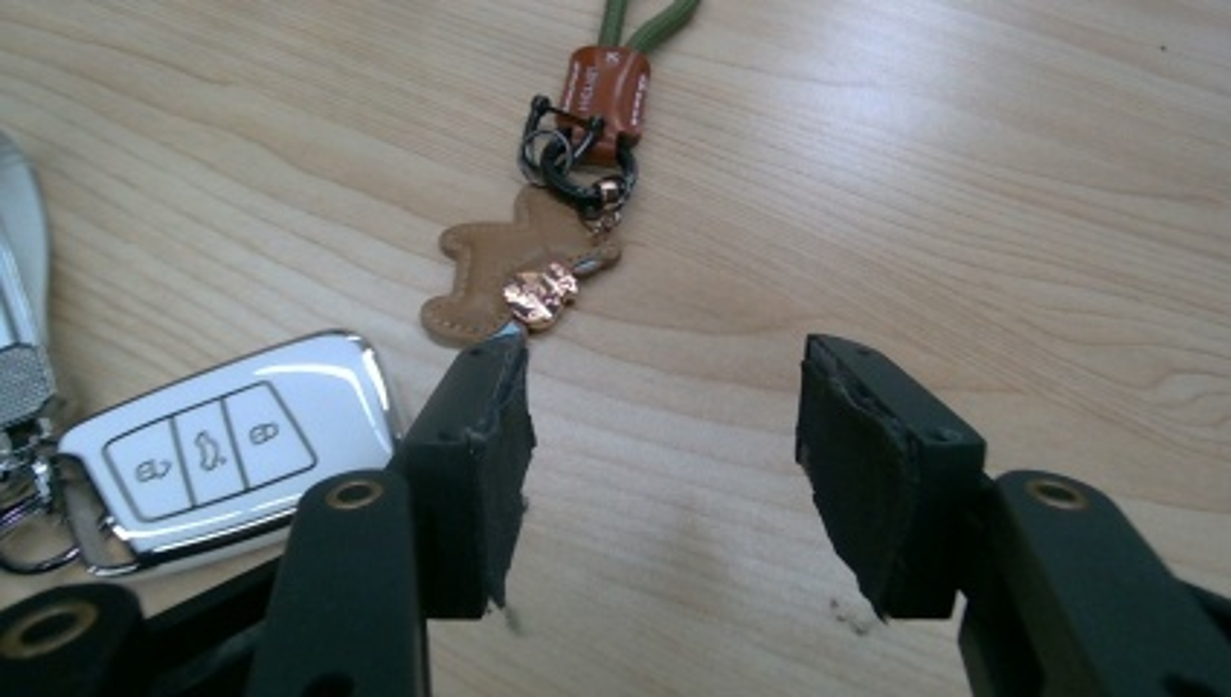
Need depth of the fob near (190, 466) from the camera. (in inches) The depth is 5.0in.
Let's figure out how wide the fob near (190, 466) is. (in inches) Somewhere near 1.4in.
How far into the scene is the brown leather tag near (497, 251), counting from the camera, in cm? 16.8cm or so.
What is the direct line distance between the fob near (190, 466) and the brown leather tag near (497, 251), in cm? Just about 8.5cm.
